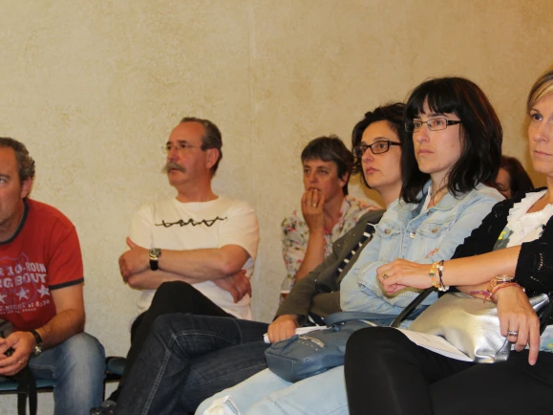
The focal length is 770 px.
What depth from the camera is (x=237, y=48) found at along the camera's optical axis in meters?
4.22

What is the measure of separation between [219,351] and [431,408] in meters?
1.15

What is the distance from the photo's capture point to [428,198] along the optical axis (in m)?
2.58

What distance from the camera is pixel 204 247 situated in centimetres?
377

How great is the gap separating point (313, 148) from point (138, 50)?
1.08 metres

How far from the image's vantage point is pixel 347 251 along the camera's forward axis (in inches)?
115

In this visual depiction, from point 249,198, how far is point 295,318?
1.52 metres

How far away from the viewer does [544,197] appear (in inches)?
86.1

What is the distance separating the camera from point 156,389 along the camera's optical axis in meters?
2.53

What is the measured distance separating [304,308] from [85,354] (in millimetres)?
1010

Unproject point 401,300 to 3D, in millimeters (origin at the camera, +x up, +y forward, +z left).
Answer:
(-292, 2413, -393)

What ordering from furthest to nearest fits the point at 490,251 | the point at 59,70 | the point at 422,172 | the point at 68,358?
the point at 59,70 > the point at 68,358 > the point at 422,172 > the point at 490,251

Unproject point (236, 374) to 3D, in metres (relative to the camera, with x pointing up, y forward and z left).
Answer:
(-0.55, 2.55, 0.13)

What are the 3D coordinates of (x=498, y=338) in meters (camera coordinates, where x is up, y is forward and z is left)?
(-0.31, 1.81, -0.52)

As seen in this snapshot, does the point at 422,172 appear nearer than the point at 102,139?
Yes

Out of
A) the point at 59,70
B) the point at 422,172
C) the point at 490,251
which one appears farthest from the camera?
the point at 59,70

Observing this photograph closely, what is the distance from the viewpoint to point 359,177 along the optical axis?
442 cm

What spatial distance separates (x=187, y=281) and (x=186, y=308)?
1.87 ft

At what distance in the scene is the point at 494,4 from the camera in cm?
479

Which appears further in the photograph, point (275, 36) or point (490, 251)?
point (275, 36)

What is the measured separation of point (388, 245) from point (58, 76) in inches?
84.8

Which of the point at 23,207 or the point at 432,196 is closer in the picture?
the point at 432,196

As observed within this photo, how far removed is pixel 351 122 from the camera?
4429 mm
